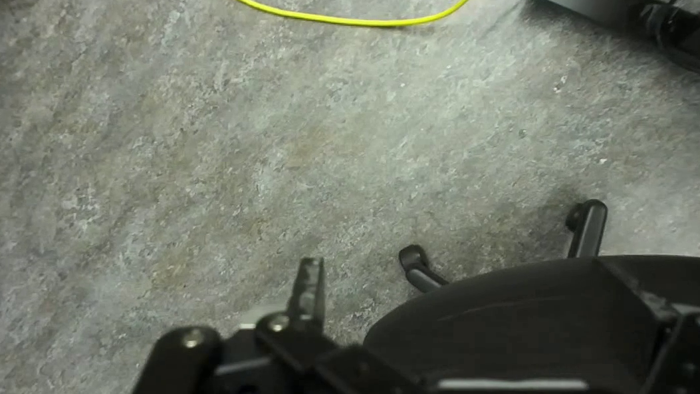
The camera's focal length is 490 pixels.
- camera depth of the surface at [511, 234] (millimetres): 929
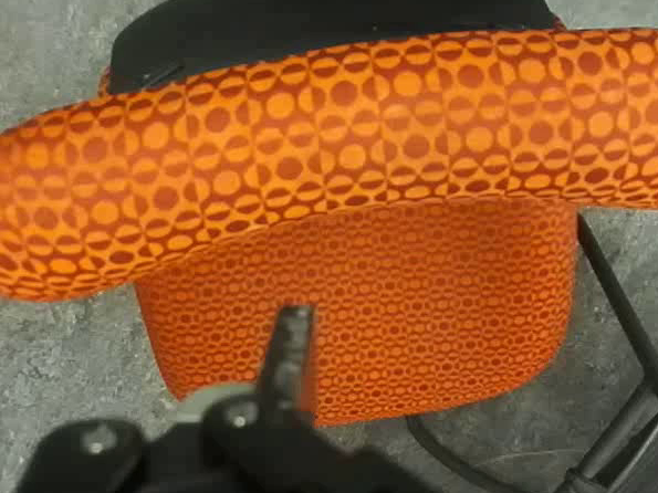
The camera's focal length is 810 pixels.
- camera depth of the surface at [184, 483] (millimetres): 113
